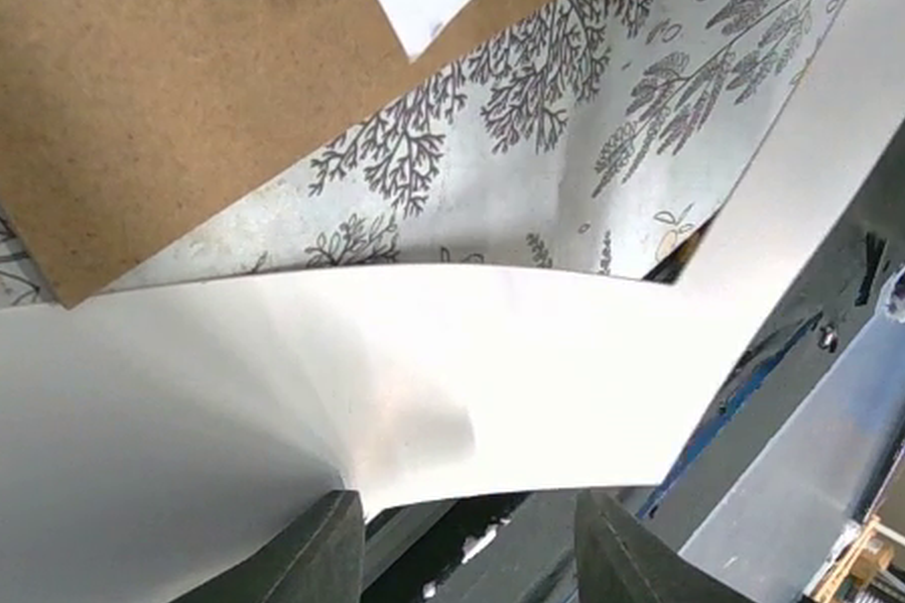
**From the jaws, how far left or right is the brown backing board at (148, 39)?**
Left: 3.1 cm.

